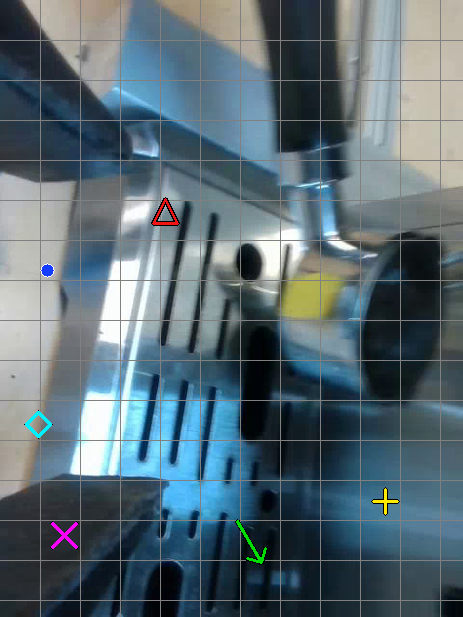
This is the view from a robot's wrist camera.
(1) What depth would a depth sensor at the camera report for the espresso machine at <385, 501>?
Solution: 26.8cm.
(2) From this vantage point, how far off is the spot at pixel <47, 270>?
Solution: 28.4cm.
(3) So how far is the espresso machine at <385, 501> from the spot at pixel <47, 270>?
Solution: 19.0cm.
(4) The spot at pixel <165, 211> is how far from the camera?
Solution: 25.7cm.
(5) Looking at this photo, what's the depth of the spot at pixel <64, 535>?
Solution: 9.1cm.
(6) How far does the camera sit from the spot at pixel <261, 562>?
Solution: 28.1cm.
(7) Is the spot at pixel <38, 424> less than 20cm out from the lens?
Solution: No.
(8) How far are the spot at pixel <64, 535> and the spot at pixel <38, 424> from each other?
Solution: 19.6cm.
